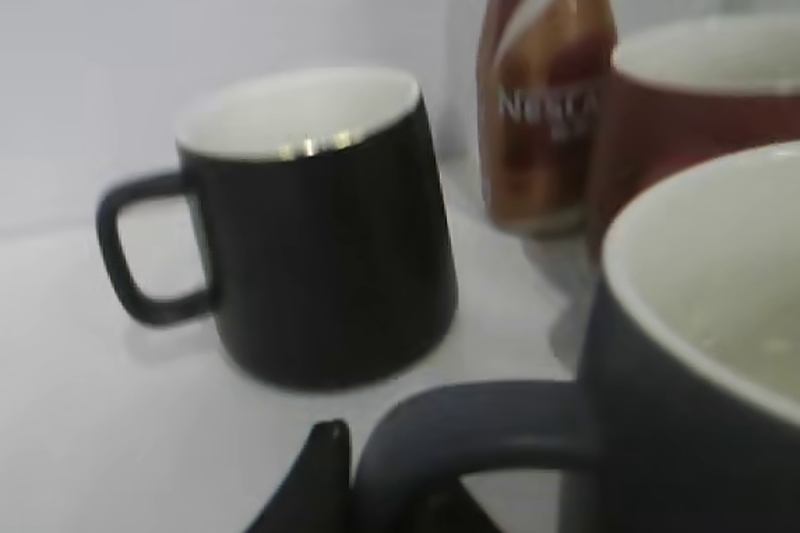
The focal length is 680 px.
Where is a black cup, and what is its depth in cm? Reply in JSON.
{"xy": [307, 176], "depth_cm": 19.2}
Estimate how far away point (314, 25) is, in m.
0.351
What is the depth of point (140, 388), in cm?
24.5
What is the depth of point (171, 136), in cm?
36.9
